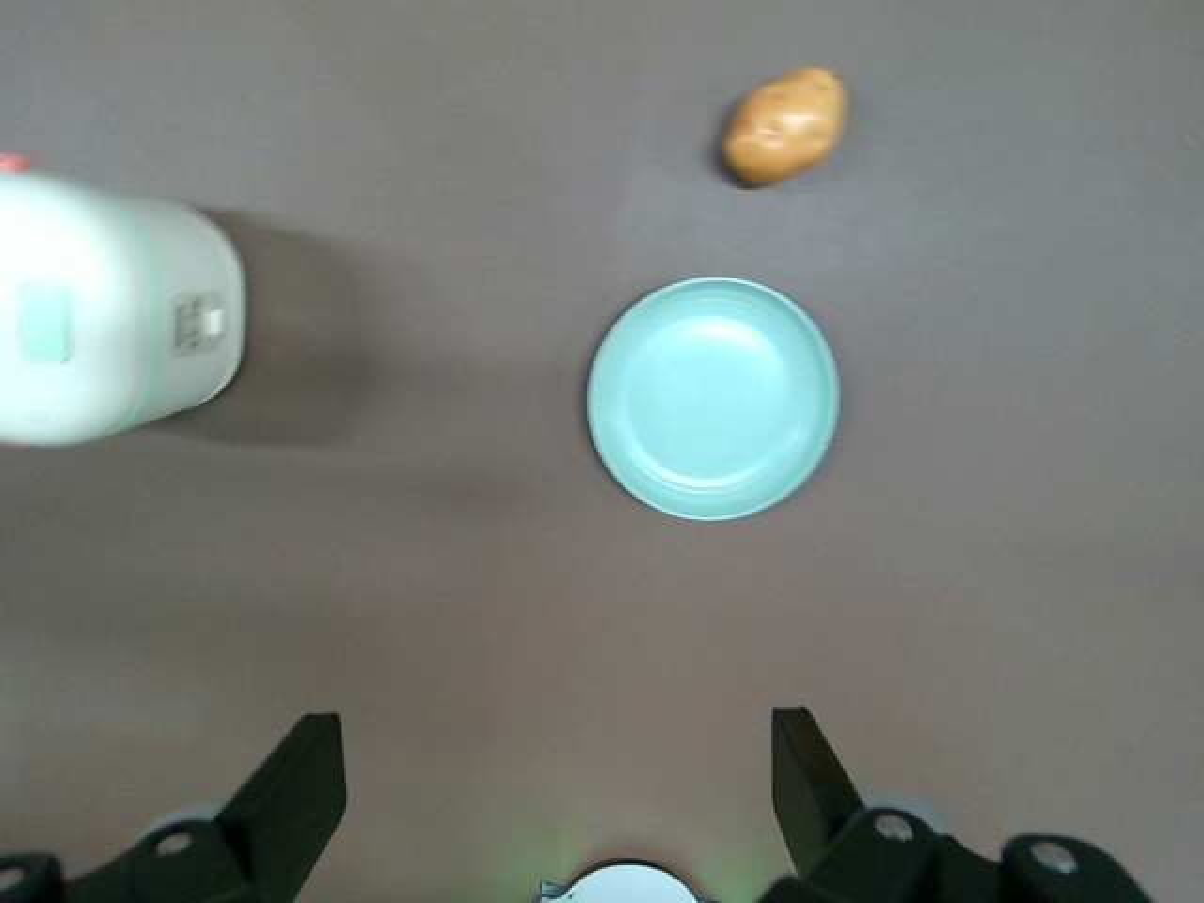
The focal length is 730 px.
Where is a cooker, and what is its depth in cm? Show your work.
Location: (111, 311)
Edges: (123, 198), (123, 431)
Size in pixels = 431 - 198 = 233 px
Physical size ≈ 14.6 cm
Distance from the camera = focal length · physical size / size in pixels = 730 · 14.6 / 233 = 45.7 cm
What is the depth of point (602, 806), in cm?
69.7
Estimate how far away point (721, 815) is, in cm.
69.8
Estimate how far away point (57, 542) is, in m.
0.643
